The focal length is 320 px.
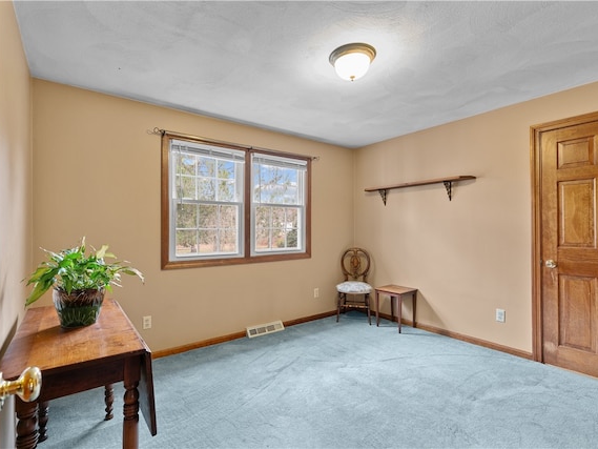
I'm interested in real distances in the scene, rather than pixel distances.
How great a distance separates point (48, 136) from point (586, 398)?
4523 millimetres

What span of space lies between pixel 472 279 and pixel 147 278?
10.9ft

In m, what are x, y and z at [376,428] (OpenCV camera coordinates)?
(0.48, 1.26, 2.01)

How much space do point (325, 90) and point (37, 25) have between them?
6.59 feet

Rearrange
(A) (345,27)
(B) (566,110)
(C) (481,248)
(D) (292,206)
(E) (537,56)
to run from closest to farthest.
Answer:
(A) (345,27), (E) (537,56), (B) (566,110), (C) (481,248), (D) (292,206)

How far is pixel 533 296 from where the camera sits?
121 inches

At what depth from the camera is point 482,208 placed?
3424mm

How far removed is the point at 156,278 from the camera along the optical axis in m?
3.03

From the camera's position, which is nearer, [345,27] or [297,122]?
[345,27]

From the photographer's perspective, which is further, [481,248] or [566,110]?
[481,248]

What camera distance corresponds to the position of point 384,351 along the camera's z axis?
3205mm

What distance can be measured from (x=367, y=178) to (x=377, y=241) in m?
0.91

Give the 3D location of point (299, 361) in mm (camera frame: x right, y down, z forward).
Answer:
(-4, 1252, 2964)

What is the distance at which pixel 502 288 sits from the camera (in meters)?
3.28

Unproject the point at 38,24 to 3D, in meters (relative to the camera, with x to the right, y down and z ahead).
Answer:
(-1.54, -1.18, 1.86)

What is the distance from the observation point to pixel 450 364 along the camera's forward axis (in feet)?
9.62

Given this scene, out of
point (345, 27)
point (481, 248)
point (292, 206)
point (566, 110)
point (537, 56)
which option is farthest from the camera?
point (292, 206)

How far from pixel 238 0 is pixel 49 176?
2040 millimetres

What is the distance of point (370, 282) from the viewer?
181 inches

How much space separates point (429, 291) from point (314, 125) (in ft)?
7.80

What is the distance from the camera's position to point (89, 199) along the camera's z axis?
2707 millimetres

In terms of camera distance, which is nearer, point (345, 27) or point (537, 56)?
point (345, 27)

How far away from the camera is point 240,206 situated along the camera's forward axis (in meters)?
3.68
